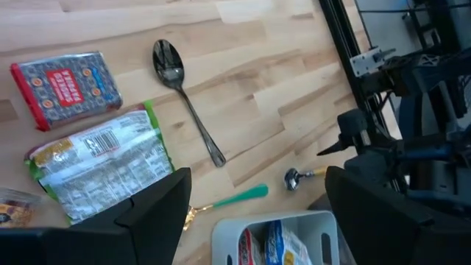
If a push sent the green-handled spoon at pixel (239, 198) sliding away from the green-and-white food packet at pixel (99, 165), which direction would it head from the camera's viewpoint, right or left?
Right
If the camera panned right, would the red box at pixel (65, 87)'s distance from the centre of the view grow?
Yes
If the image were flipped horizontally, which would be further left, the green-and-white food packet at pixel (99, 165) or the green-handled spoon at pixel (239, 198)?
The green-handled spoon
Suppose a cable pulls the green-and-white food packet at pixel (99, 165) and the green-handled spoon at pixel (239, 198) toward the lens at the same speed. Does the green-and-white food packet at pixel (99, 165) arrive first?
Yes
